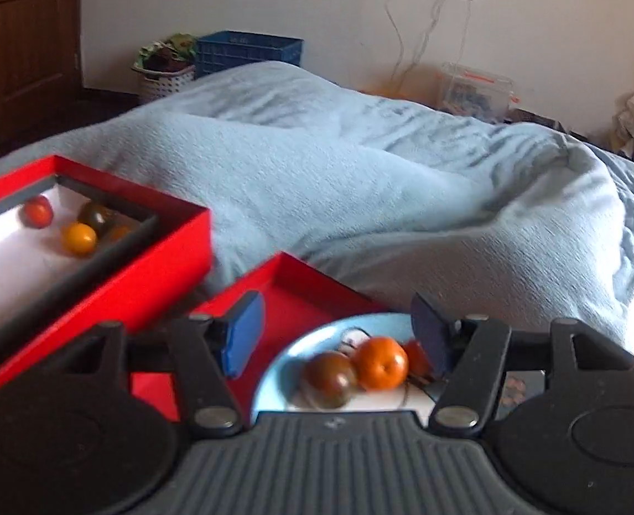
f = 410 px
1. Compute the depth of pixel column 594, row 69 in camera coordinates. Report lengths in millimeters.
1493 mm
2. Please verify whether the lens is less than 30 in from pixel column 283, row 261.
yes
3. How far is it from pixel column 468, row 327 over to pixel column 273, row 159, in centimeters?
34.6 cm
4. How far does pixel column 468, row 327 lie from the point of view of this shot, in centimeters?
9.2 cm
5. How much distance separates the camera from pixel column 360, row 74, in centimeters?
182.2 cm
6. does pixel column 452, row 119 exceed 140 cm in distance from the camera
no
